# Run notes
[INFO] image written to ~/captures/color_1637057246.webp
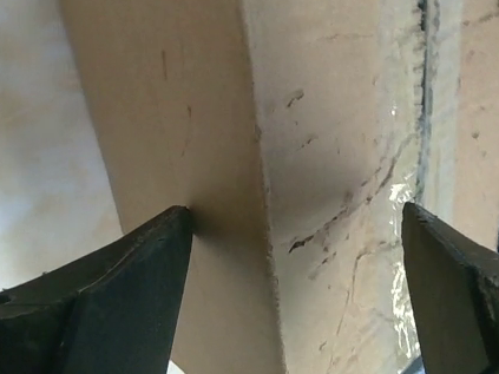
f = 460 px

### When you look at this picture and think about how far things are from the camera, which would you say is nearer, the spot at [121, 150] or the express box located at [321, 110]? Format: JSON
{"estimate": "express box located at [321, 110]"}

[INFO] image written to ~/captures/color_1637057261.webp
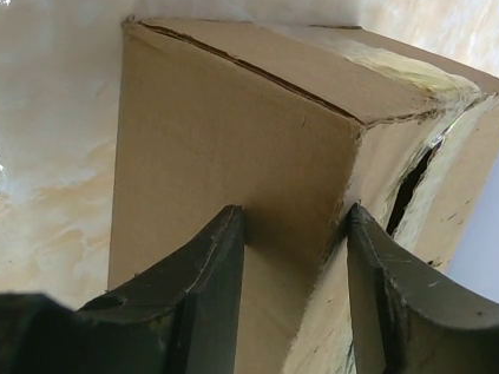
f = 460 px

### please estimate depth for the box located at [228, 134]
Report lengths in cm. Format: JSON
{"estimate_cm": 14.4}

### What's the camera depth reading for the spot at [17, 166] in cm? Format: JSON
{"estimate_cm": 16.7}

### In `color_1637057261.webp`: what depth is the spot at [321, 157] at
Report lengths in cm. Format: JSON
{"estimate_cm": 12.2}

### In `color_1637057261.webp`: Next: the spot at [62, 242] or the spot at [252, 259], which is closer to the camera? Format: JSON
{"estimate": "spot at [252, 259]"}

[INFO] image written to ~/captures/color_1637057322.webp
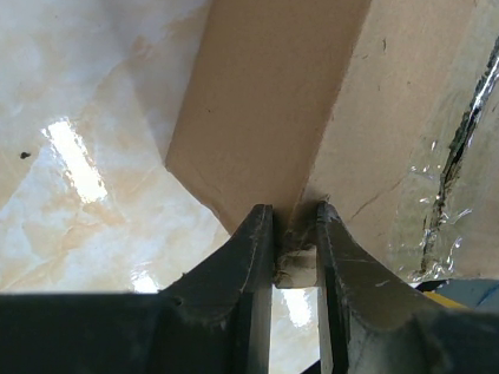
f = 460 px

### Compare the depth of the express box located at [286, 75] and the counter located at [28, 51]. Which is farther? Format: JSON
{"estimate": "counter"}

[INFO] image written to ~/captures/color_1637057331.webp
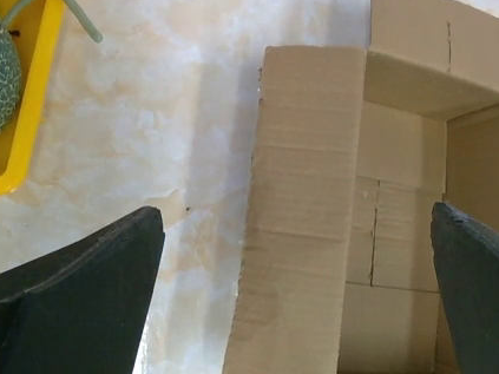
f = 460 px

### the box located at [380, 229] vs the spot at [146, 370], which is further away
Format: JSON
{"estimate": "box located at [380, 229]"}

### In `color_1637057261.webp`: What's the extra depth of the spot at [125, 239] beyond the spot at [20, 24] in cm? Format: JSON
{"estimate_cm": 6.2}

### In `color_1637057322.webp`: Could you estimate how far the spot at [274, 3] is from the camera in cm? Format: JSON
{"estimate_cm": 15.8}

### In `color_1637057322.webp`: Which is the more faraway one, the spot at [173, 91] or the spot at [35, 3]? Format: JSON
{"estimate": "spot at [173, 91]"}

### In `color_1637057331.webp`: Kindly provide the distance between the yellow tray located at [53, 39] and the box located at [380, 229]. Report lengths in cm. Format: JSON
{"estimate_cm": 32.9}

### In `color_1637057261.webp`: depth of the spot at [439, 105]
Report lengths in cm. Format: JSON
{"estimate_cm": 14.7}

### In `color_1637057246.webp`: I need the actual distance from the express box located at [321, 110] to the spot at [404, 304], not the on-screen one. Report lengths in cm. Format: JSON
{"estimate_cm": 11.1}

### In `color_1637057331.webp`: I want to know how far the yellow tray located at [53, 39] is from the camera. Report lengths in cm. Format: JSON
{"estimate_cm": 33.4}

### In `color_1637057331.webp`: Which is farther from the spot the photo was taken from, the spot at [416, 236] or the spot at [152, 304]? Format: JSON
{"estimate": "spot at [416, 236]"}

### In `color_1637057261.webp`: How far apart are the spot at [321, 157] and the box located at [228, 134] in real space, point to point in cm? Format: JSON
{"estimate_cm": 3.5}

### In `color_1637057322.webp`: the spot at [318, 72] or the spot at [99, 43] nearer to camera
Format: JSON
{"estimate": "spot at [318, 72]"}

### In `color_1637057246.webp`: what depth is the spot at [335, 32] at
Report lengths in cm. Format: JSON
{"estimate_cm": 11.2}

